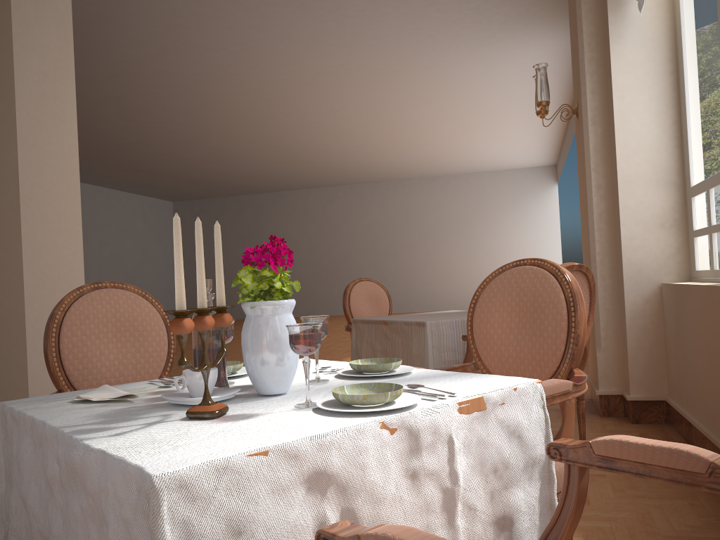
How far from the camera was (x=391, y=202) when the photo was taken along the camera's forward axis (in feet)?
61.9

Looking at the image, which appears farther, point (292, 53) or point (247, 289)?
point (292, 53)

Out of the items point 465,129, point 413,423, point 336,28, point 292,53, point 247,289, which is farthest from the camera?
point 465,129

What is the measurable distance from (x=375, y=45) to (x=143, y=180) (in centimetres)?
1043

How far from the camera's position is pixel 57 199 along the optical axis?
4.99m

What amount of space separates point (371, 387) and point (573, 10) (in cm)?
378

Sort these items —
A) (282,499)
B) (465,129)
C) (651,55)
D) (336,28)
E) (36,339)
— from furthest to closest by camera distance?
(465,129), (336,28), (36,339), (651,55), (282,499)

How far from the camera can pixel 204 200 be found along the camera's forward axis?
67.1ft

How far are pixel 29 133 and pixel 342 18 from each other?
394 cm

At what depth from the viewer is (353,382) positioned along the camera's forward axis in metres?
1.27

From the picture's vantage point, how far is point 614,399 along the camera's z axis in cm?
377

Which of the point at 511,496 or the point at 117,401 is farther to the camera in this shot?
the point at 117,401

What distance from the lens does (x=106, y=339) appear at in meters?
1.87

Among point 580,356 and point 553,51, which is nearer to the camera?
point 580,356

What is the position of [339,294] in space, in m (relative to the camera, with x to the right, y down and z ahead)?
(-0.62, 0.54, 19.26)

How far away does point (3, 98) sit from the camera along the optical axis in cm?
465

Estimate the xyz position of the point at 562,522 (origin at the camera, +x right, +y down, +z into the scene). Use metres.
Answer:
(0.33, 0.40, 1.01)

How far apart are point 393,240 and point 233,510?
59.6ft

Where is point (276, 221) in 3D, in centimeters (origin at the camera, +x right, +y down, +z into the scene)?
(-265, -179, 1981)

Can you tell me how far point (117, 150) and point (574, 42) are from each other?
11.2 meters

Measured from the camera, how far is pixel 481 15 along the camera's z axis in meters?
7.38

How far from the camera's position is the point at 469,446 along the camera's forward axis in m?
1.05

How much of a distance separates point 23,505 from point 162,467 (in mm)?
561
